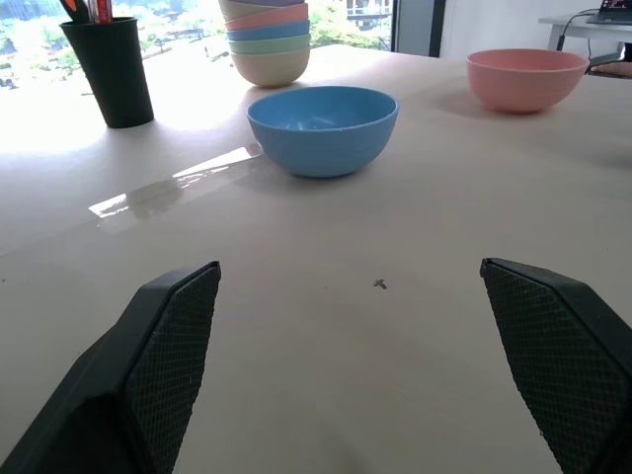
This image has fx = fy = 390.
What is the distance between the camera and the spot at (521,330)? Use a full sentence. Seen from the camera, the spot at (521,330) lies at a depth of 8.6 centimetres.
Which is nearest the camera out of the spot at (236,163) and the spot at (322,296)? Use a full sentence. Comparing the spot at (236,163) with the spot at (322,296), the nearer to the camera is the spot at (322,296).
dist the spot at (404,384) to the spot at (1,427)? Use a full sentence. The real-world distance between the spot at (404,384) and the spot at (1,427) is approximately 18.1 centimetres.
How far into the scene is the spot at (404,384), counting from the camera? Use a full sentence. In this image, the depth of the spot at (404,384) is roughly 16.9 centimetres.
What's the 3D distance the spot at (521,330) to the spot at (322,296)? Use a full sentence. The distance from the spot at (521,330) to the spot at (322,296) is 14.5 centimetres.
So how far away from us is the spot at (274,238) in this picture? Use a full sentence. By my estimate, the spot at (274,238) is 28.1 centimetres from the camera.
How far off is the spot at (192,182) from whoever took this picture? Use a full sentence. The distance between the camera and the spot at (192,182) comes out to 37.1 centimetres.
